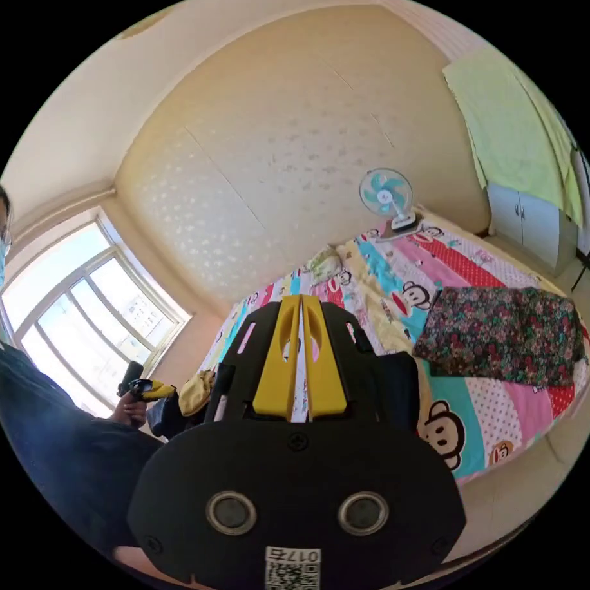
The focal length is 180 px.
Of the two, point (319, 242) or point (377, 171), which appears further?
point (319, 242)

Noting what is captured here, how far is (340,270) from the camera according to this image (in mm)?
1181

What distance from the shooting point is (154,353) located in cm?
156.6

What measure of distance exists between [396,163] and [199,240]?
74.93 inches

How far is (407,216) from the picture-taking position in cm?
107.6

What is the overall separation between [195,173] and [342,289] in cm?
158.9

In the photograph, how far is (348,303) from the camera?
2.950ft

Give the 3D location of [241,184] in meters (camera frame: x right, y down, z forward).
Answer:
(-0.437, -0.918, 1.310)

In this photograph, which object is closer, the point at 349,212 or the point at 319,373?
the point at 319,373

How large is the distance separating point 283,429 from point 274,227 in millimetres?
1585

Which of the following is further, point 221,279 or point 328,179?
point 221,279

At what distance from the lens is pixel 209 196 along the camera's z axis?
139.2 cm

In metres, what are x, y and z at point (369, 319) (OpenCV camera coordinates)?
(0.320, 0.101, 0.733)

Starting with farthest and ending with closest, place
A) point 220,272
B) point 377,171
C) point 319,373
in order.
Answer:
point 220,272 > point 377,171 > point 319,373

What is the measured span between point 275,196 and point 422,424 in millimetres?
1598

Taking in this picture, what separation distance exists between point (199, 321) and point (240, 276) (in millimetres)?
759

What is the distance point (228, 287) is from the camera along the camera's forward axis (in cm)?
195.5

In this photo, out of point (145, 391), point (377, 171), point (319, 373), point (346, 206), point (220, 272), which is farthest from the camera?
point (220, 272)

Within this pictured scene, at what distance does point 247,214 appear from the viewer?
1456mm

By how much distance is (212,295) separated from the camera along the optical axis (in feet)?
6.778

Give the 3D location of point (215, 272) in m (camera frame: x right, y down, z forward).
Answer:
(-0.870, -0.257, 1.863)

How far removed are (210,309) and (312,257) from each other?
1.428m

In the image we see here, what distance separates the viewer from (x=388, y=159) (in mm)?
1033
